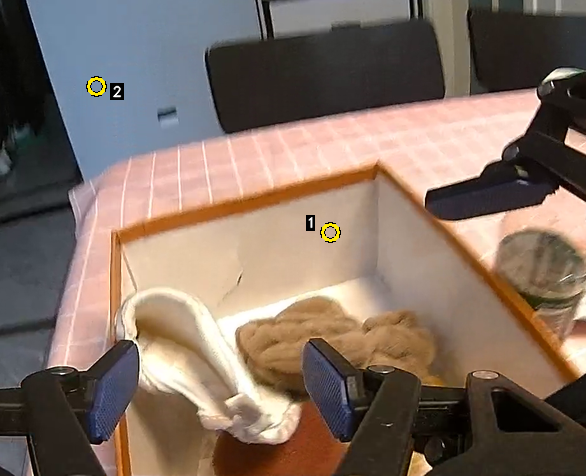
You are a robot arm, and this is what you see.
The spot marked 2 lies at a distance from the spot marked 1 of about 180.5 cm.
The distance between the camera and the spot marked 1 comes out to 38.3 cm.
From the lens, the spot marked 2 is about 183.2 cm away.
